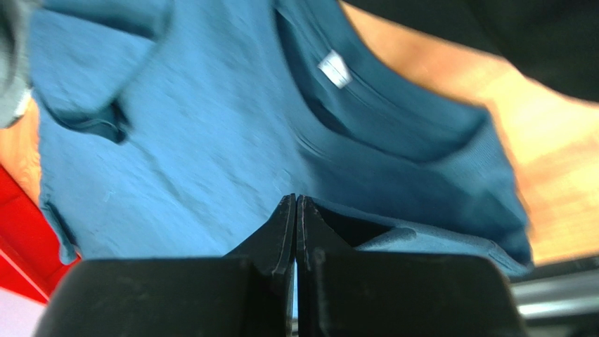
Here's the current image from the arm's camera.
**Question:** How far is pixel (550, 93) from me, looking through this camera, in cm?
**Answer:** 14.9cm

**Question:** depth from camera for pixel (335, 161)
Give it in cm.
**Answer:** 21.3cm

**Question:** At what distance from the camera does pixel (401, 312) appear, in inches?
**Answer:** 1.2in

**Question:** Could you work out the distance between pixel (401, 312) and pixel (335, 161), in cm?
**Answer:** 18.4cm

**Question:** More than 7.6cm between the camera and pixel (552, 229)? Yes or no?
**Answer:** yes

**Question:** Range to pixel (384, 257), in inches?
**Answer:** 1.3in

